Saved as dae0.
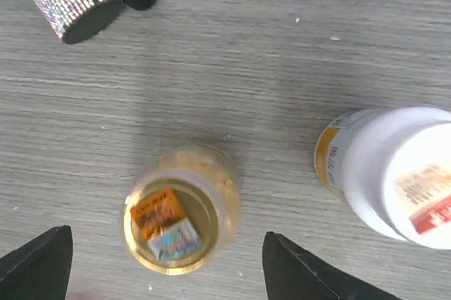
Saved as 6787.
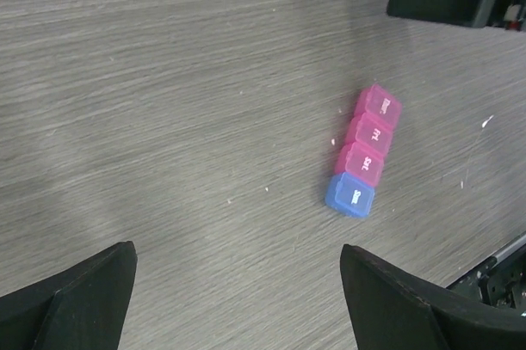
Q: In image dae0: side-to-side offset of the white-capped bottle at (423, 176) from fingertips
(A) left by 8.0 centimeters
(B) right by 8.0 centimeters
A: B
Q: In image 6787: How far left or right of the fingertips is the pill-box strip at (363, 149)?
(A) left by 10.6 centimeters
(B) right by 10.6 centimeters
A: B
